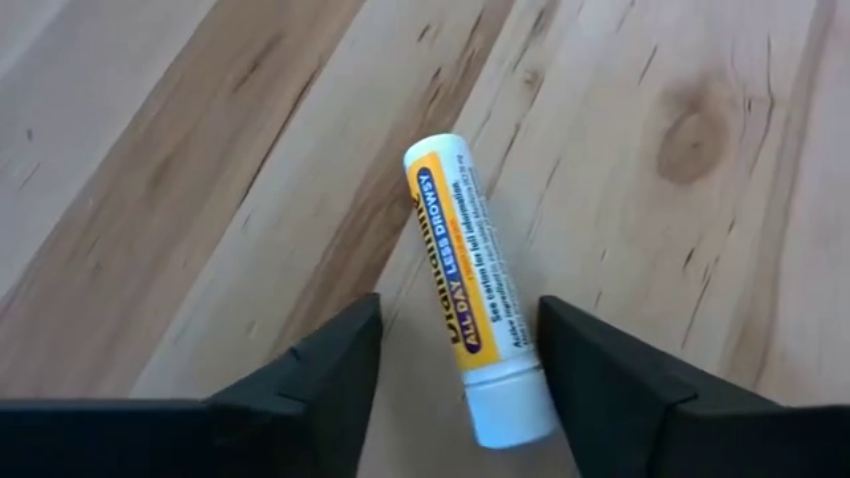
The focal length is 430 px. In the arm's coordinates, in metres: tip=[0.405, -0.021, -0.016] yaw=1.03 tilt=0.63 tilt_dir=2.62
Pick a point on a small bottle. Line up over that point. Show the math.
Small bottle: pixel (509, 400)
Spot straight below the gripper: (467, 317)
Offset right in the image ~ 0.008 m
Offset up in the image ~ -0.019 m
Image right, in the arm's axes = (cos(yaw), sin(yaw)) = (cos(1.03), sin(1.03)) = (0.515, 0.857)
Image up, in the arm's axes = (-sin(yaw), cos(yaw)) = (-0.857, 0.515)
Move = offset right * image right + offset up * image up = 0.008 * (0.515, 0.857) + (-0.019) * (-0.857, 0.515) = (0.020, -0.003) m
Target = tip + move = (0.405, -0.021) + (0.020, -0.003) = (0.425, -0.024) m
Distance to move = sqrt(0.020**2 + (-0.003)**2) = 0.02022 m
Lined up before the move (within 0.02 m)? 0.02022 >= 0.02, so no
